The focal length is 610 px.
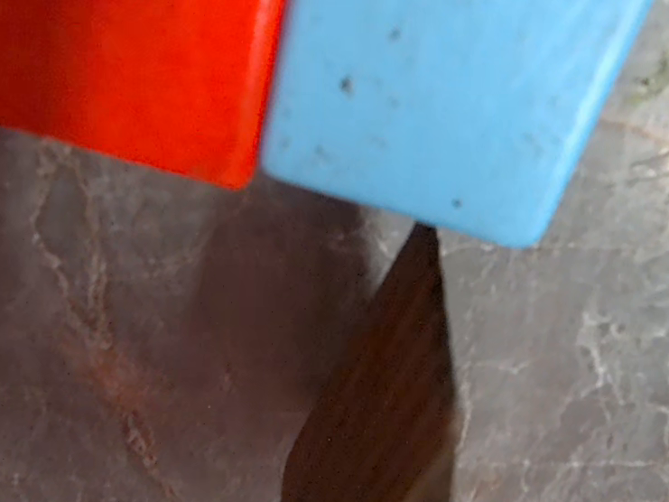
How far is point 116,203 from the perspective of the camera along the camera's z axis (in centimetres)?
9.6

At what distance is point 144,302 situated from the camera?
10.5 centimetres

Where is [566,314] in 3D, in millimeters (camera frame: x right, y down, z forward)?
(37, 9, 97)

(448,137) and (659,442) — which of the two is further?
(659,442)

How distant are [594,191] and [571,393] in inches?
1.44

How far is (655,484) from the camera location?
0.376 ft

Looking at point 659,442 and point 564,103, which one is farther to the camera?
point 659,442

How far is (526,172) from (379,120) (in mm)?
14

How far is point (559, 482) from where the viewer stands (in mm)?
117

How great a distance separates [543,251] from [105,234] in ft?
0.23

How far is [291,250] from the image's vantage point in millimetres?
97

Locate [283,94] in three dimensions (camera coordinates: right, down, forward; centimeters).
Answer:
(-0.4, -1.3, 5.3)

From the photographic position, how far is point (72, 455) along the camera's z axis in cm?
12.9

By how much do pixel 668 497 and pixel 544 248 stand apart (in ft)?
0.19

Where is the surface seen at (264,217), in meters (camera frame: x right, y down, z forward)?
(-0.011, -0.005, 0.094)

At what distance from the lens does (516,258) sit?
9.3 cm

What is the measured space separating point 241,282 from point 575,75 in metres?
0.07

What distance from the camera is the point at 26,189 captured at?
96 millimetres

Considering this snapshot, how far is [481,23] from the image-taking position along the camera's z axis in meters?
0.05

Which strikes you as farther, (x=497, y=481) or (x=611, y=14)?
(x=497, y=481)
